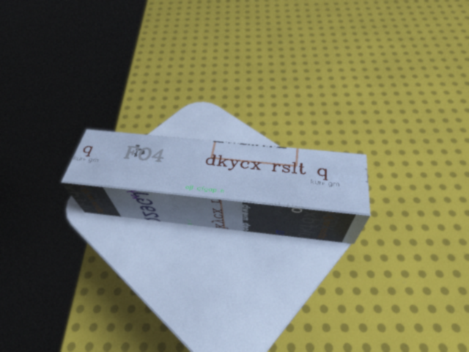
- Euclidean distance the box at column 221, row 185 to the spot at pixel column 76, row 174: 0.087 m
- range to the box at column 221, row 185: 0.210 m
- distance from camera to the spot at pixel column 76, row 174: 0.218 m
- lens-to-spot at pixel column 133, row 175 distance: 0.216 m
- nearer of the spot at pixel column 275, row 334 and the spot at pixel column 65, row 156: the spot at pixel column 275, row 334
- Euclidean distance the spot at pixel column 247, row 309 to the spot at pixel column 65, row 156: 1.202 m
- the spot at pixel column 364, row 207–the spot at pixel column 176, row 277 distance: 0.115 m
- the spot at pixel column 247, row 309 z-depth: 0.209 m
